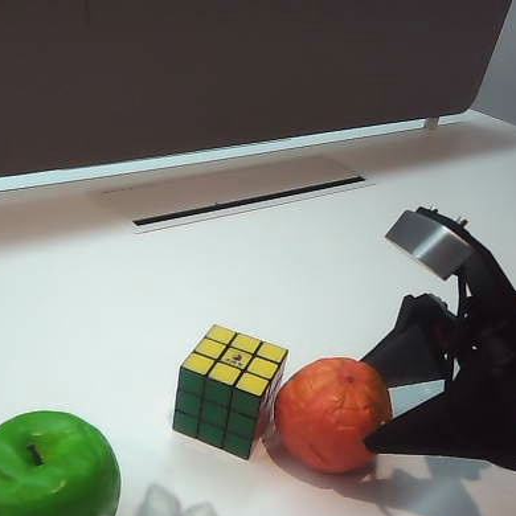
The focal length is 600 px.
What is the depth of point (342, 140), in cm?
97.4
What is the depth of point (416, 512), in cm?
38.1
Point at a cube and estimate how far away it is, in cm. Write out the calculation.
Position in the image: (229, 377)
Opposite edges: (208, 443), (246, 335)
Size in pixels = √((246 − 208)² + (443 − 335)²) = 114 px
Real size ≈ 7.7 cm
Depth = focal length × real size / size in pixels = 600 × 7.7 / 114 = 40.5 cm
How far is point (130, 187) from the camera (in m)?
0.75
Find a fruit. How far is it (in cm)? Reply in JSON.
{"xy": [44, 482], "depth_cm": 28.7}
